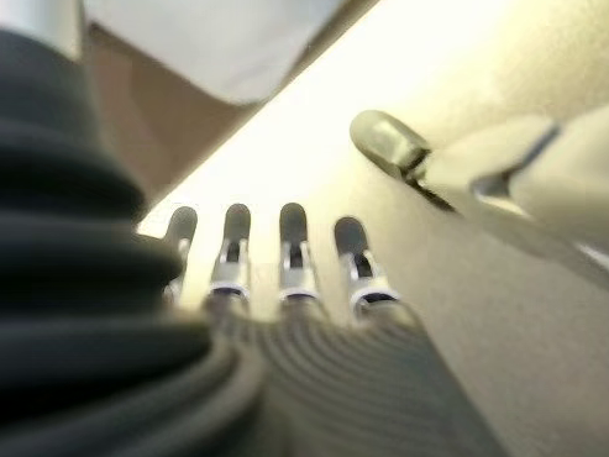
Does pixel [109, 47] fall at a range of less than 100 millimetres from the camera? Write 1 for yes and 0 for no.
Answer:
0
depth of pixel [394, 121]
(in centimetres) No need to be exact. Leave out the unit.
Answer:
49
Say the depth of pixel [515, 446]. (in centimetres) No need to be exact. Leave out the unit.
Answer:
61
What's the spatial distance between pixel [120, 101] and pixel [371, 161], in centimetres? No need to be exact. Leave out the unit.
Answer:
33
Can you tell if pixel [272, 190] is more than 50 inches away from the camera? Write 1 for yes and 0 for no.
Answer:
0
